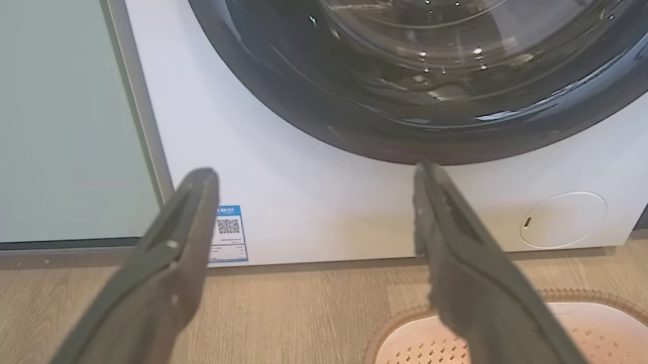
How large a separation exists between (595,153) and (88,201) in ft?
1.960

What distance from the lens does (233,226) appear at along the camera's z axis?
629 millimetres

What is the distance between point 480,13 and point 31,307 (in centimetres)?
67.2

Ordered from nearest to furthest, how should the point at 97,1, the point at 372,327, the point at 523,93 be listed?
the point at 97,1
the point at 523,93
the point at 372,327

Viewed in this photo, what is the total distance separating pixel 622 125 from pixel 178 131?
1.591 feet

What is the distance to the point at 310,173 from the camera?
0.569m

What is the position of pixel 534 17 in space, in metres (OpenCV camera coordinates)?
(0.199, -0.155, 0.452)

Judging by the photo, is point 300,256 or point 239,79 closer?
point 239,79

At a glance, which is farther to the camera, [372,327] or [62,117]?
[372,327]

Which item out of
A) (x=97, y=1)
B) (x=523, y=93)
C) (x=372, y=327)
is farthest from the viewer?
(x=372, y=327)

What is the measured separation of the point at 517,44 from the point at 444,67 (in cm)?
7.1

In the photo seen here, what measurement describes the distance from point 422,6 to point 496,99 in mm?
114

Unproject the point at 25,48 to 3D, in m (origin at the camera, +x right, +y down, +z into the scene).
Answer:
(-0.279, -0.124, 0.452)

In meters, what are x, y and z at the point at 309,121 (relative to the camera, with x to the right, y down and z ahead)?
(-0.014, -0.058, 0.476)

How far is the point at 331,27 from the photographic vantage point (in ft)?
1.468

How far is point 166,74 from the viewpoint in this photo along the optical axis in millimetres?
469

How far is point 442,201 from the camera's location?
0.091 metres

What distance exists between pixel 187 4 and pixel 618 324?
50.6cm

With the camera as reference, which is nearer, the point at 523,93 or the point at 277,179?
the point at 523,93

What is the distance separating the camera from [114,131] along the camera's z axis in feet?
1.734

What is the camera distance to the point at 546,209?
63.6cm

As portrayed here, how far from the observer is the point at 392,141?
19.35 inches

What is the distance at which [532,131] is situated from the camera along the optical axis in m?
0.488
